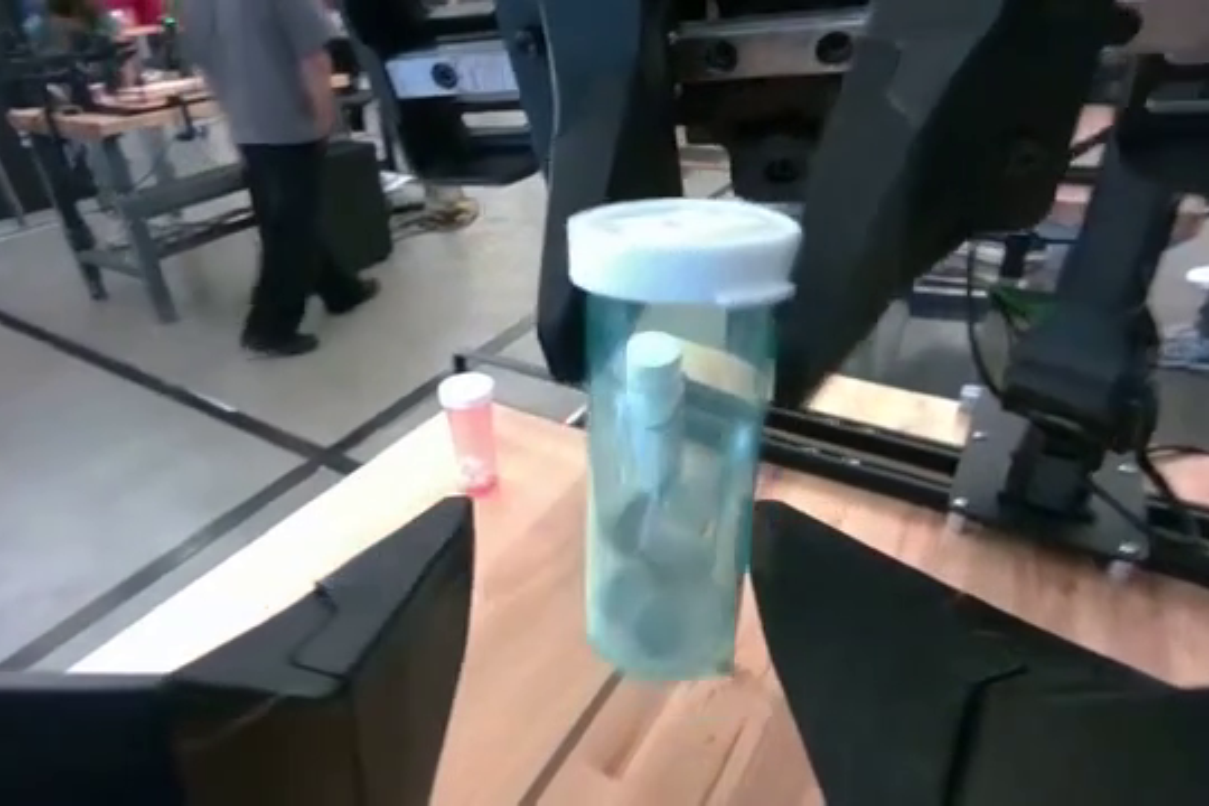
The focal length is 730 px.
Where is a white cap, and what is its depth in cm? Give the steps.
Pixel: (661, 249)
Opposite edges: (568, 247), (794, 256)
Size in pixels = sqrt((794 - 568)^2 + (256 - 247)^2) = 226 px
True size: about 2.8 cm
Distance from the camera = focal length * true size / size in pixels = 730 * 2.8 / 226 = 9.0 cm
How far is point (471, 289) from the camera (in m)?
3.156
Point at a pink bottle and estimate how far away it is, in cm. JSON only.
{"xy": [469, 390], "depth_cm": 37.2}
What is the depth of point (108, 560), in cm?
179.3
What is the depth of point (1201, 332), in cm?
224.1
